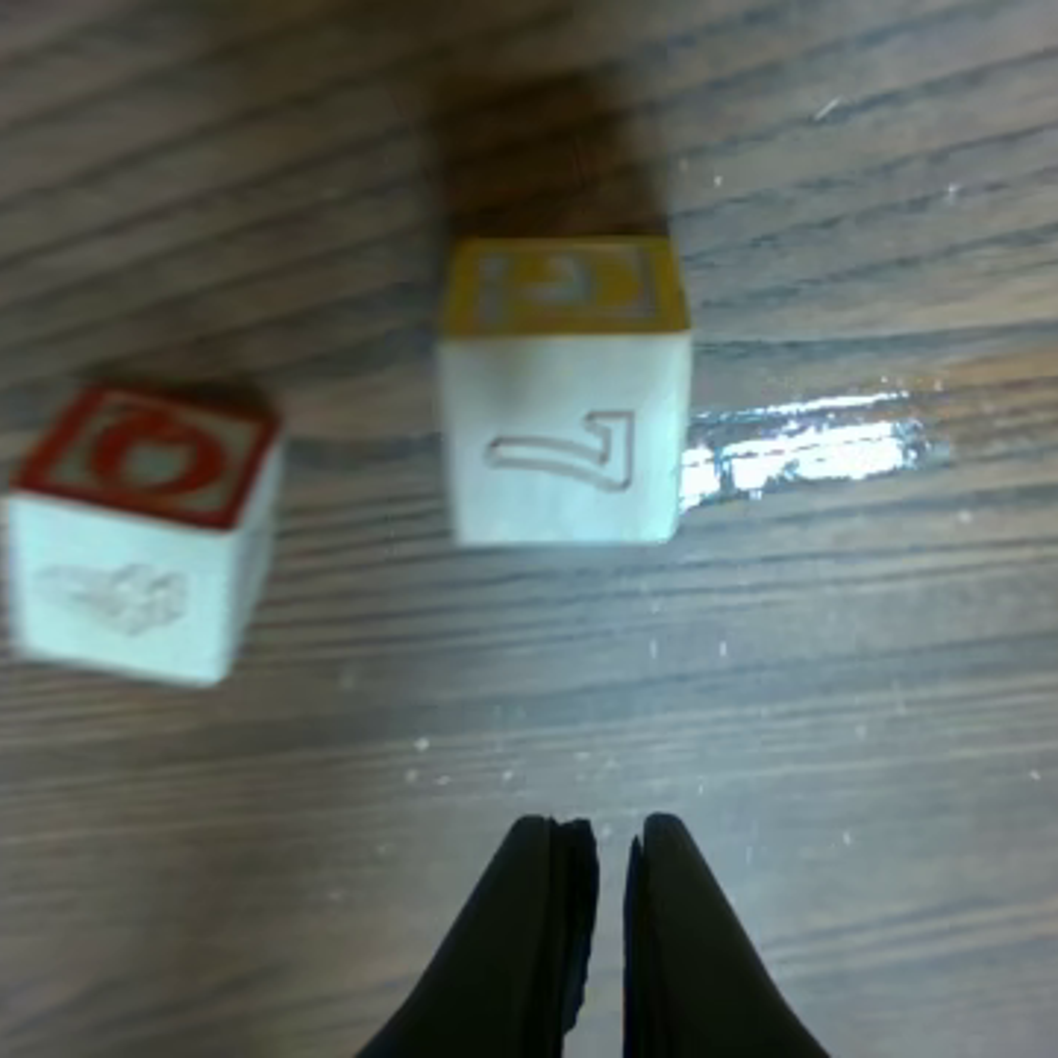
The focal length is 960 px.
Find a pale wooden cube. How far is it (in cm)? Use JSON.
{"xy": [145, 486], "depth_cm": 12.8}
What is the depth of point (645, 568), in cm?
16.7
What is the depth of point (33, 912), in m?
0.234
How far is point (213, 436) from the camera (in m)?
0.140
